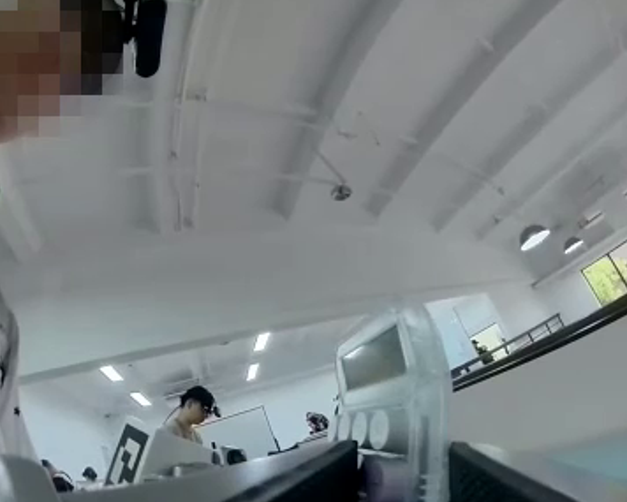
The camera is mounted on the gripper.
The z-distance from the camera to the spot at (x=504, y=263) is 4858 mm.
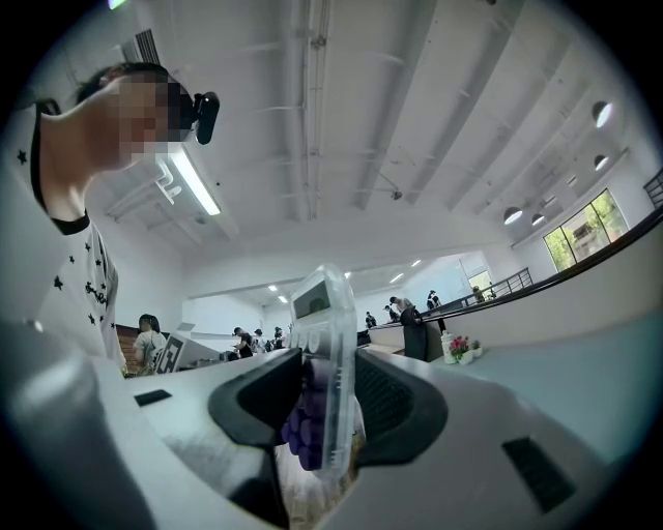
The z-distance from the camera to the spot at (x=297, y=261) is 2792 mm.
